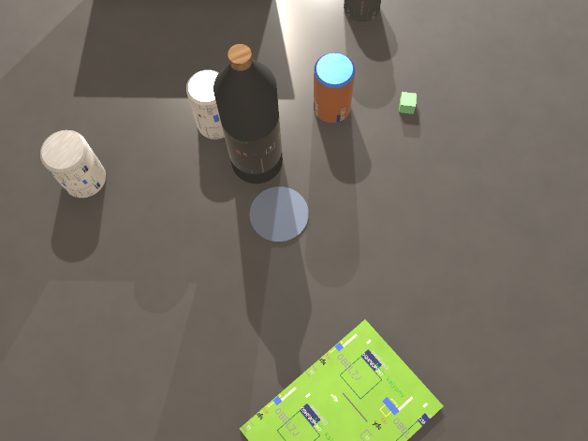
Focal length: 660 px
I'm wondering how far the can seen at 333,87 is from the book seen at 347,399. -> Approximately 48.0 centimetres
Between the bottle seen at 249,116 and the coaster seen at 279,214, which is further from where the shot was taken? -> The coaster
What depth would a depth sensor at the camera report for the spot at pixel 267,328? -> Approximately 103.4 centimetres
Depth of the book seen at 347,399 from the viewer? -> Approximately 98.2 centimetres
